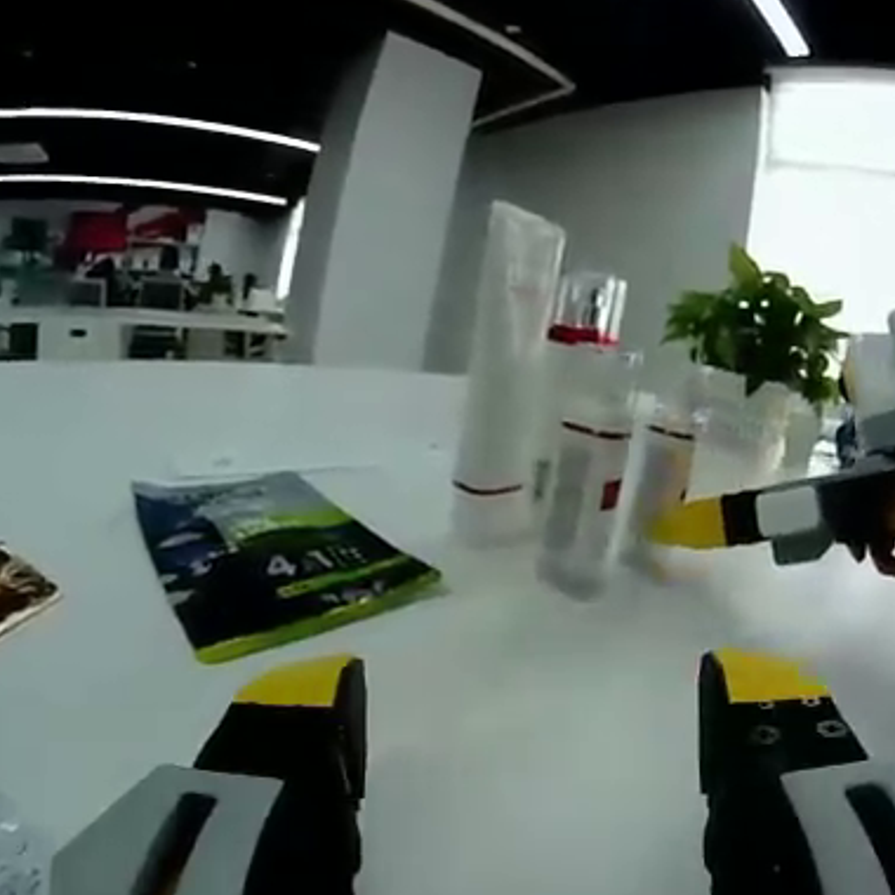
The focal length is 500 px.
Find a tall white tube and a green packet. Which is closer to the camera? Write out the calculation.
Tall white tube: at (526, 243), depth ≈ 24.9 cm
Green packet: at (264, 566), depth ≈ 19.9 cm
Compare the depths: 19.9 < 24.9
Closer to the camera: green packet
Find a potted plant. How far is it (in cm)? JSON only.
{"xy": [761, 330], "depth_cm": 80.9}
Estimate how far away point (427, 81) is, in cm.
228.8
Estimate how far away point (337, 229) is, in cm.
221.7
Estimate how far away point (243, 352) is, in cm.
264.8
